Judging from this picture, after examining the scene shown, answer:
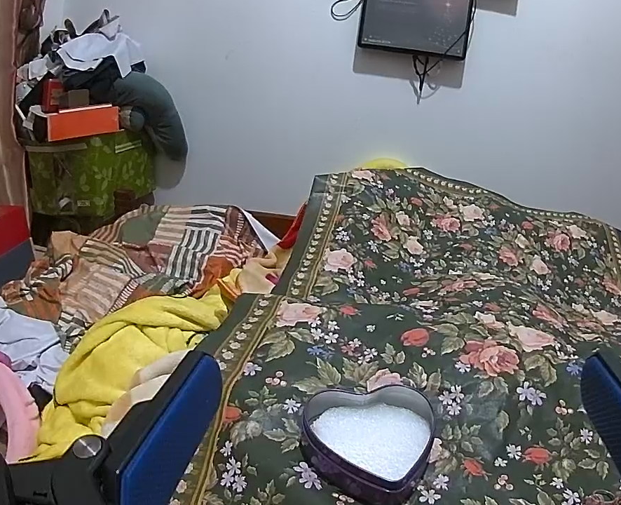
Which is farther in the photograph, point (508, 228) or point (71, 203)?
point (71, 203)

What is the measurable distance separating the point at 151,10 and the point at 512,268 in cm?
176.0

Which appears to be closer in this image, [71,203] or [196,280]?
[196,280]

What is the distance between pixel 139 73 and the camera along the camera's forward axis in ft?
4.915

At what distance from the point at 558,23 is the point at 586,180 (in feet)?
2.165

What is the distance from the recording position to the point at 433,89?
149.5cm

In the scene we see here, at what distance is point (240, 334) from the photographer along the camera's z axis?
1.491 ft

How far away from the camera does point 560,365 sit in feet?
1.217

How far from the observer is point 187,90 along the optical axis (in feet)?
5.548

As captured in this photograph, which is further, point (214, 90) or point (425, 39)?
point (214, 90)

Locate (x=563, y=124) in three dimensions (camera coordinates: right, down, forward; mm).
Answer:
(970, -505, 1418)

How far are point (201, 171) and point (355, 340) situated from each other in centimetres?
154.1

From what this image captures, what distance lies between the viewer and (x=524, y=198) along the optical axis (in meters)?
1.571

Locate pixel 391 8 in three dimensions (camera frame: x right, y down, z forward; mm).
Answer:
(255, -876, 1350)

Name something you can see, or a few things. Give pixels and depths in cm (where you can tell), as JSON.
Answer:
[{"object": "yellow blanket", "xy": [134, 350], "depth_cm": 47.2}, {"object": "floral bedspread", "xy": [471, 287]}, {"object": "purple heart-shaped tin", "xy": [367, 445], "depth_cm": 29.0}]

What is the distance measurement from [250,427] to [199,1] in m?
1.741

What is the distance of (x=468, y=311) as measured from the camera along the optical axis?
1.530 feet

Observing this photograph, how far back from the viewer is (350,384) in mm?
381
